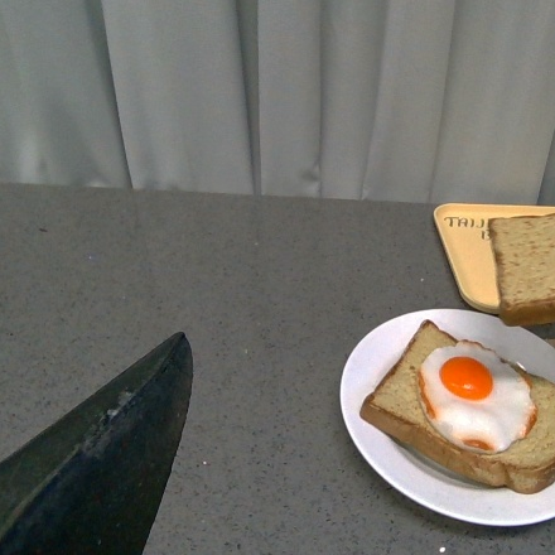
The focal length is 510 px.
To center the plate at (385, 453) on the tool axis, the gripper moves 0.5 inches right and 8.9 inches down.
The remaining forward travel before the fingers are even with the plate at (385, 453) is 6.2 inches.
